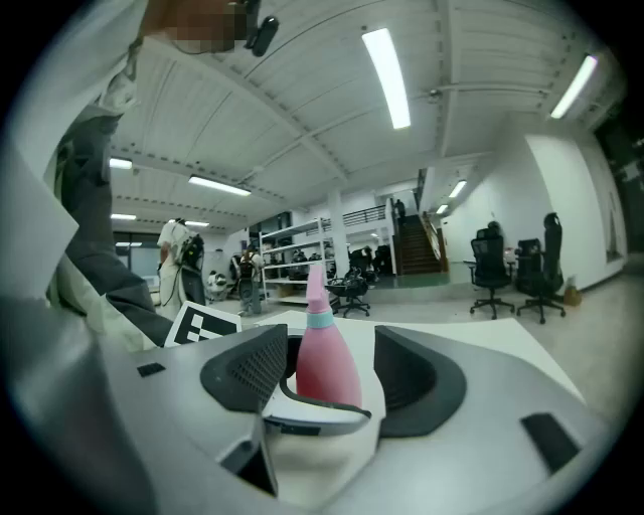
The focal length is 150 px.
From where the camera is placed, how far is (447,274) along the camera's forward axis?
2.964 metres

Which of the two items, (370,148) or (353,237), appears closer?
(370,148)

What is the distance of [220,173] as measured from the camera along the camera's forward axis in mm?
2321

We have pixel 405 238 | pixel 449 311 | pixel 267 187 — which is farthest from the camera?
pixel 405 238

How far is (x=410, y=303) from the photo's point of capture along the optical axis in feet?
8.306

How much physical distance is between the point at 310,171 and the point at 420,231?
334.0 centimetres

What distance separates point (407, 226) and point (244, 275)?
4349mm

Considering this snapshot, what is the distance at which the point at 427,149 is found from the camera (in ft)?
7.163

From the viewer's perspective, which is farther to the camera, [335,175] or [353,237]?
[353,237]

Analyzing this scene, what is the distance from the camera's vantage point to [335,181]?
3.182 metres

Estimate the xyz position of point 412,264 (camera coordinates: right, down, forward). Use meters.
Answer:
(2.441, 0.280, 3.902)

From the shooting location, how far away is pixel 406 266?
397.1 cm

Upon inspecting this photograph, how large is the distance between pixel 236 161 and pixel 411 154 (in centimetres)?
316.6

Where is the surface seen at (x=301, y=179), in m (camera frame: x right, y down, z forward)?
(-0.494, -1.600, 3.058)

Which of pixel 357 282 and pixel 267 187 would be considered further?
pixel 267 187

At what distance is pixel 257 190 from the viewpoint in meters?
3.120

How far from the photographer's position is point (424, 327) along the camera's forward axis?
14.86 inches

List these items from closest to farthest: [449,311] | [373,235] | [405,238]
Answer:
[449,311] → [405,238] → [373,235]

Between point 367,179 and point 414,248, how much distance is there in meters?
2.391

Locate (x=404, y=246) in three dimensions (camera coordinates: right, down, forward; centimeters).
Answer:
(228.0, -20.3, 407.5)

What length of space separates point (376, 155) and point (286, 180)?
6.161 ft

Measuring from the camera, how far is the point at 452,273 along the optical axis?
9.728 feet

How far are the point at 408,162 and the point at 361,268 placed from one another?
224.4cm
